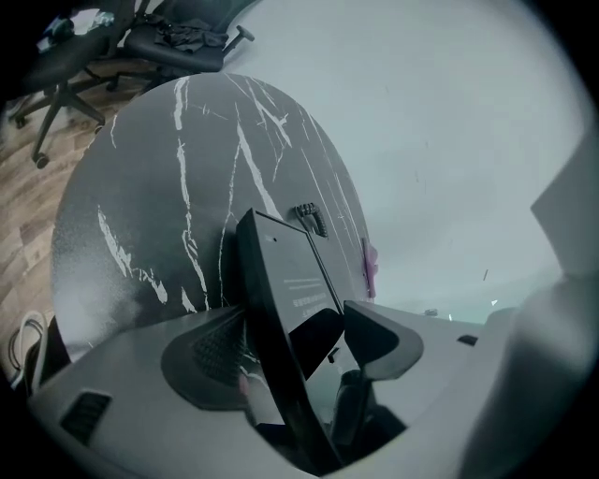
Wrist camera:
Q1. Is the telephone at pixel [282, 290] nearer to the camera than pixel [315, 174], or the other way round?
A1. the telephone at pixel [282, 290]

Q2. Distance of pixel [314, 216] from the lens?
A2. about 209 mm

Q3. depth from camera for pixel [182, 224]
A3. about 76 mm

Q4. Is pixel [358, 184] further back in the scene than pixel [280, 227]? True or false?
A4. true

